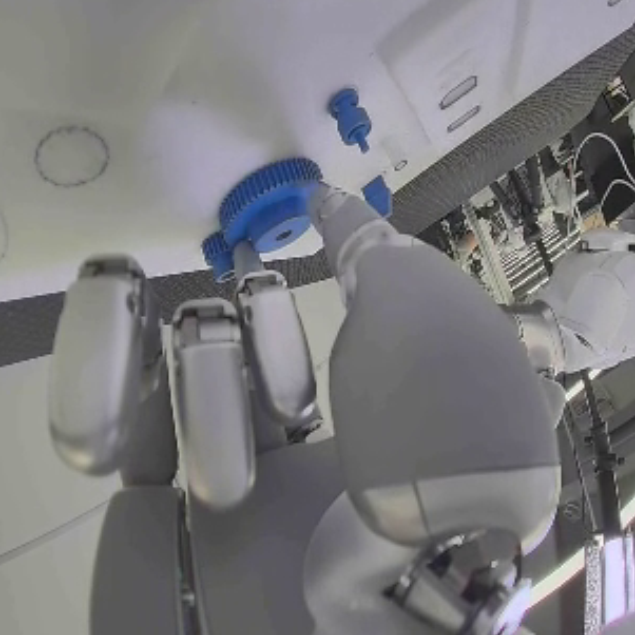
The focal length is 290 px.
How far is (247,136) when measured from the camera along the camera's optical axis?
0.326 feet

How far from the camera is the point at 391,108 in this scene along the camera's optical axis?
123 millimetres

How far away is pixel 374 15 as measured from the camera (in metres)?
0.07

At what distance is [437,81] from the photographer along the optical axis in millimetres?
107

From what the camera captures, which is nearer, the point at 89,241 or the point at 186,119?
the point at 186,119

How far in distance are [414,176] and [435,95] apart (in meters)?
0.12

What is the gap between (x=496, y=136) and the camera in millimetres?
246

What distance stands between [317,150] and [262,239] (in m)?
0.04

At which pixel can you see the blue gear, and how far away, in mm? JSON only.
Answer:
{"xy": [268, 207], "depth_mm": 130}

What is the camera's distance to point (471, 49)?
0.09 meters

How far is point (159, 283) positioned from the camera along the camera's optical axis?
0.631 feet

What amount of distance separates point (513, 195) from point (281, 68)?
2.638 ft

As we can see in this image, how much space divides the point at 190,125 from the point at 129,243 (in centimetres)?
6.6

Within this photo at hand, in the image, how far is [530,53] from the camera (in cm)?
10.8

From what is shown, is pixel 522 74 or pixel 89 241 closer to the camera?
pixel 89 241

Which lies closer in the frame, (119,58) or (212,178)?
(119,58)

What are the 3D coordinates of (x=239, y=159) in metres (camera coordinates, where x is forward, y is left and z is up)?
(0.109, 0.033, 0.052)

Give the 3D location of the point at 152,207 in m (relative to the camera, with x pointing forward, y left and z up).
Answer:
(0.107, 0.071, 0.036)
